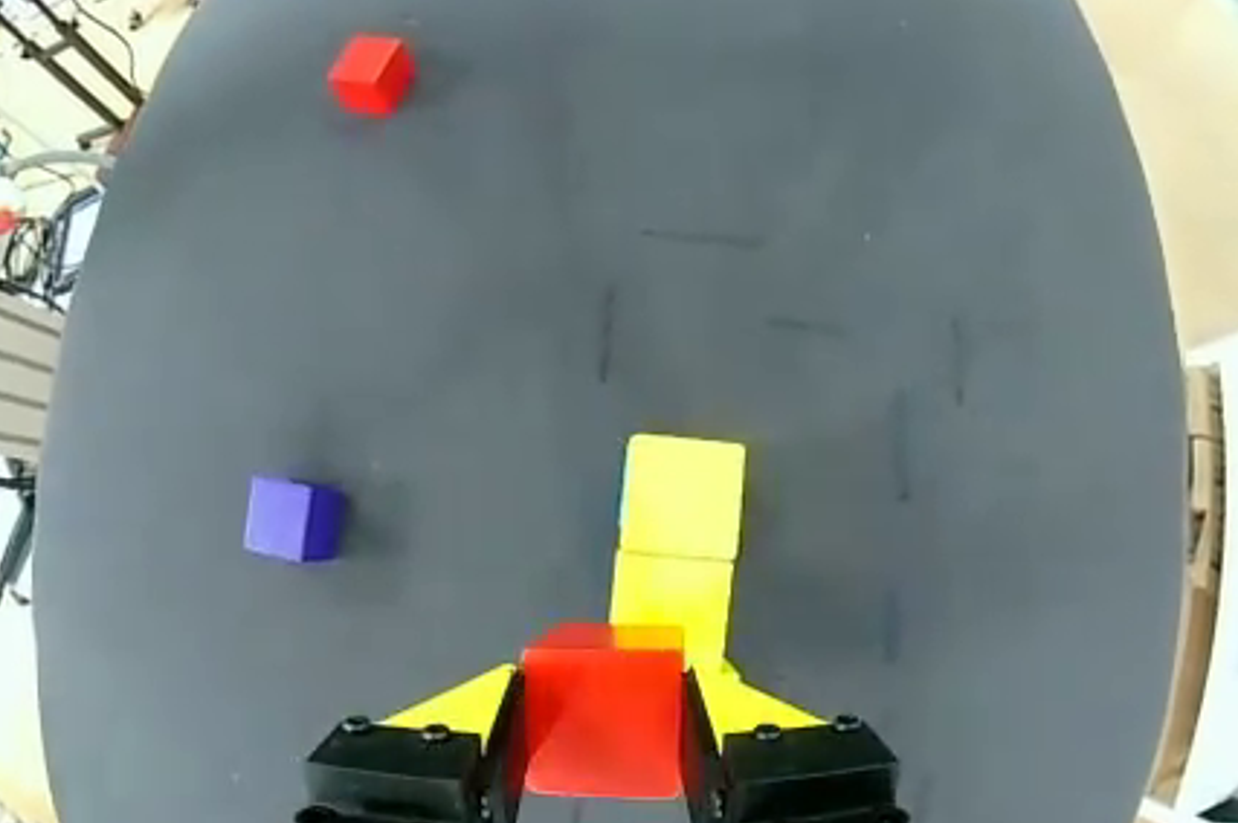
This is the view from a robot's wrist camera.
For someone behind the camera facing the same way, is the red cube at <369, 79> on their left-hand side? yes
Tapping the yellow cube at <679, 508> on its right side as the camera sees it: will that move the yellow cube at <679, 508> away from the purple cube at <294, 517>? no
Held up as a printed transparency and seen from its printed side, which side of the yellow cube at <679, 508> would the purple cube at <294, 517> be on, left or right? left
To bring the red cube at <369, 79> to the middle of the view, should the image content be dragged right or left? right
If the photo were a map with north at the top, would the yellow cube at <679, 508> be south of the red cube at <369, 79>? yes
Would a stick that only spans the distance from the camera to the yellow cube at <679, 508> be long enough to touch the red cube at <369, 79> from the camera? no
